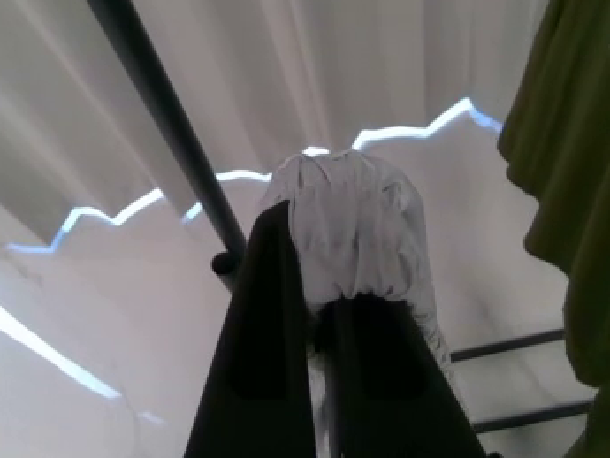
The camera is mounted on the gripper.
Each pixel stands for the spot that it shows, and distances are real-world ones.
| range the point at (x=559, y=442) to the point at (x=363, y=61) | 0.84 m |
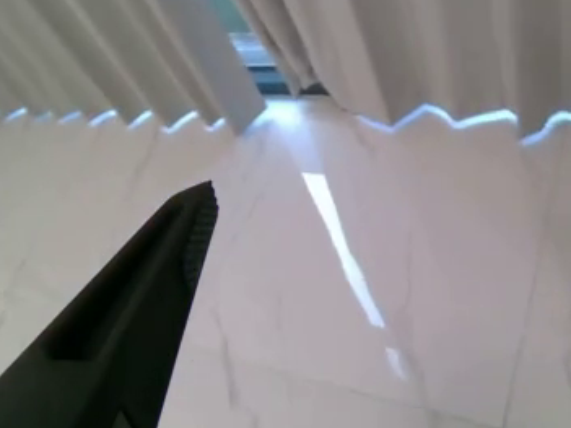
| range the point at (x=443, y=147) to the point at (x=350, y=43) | 0.38 m |
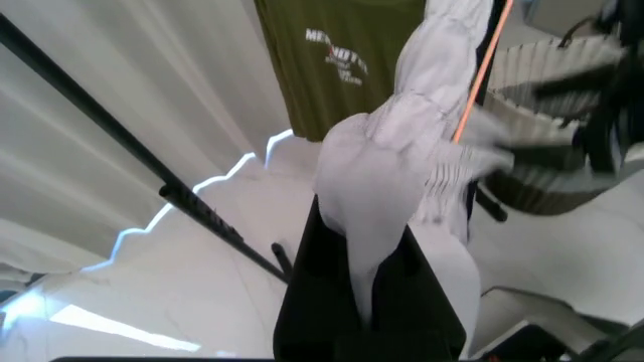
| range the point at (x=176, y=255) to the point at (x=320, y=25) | 1.19 m |
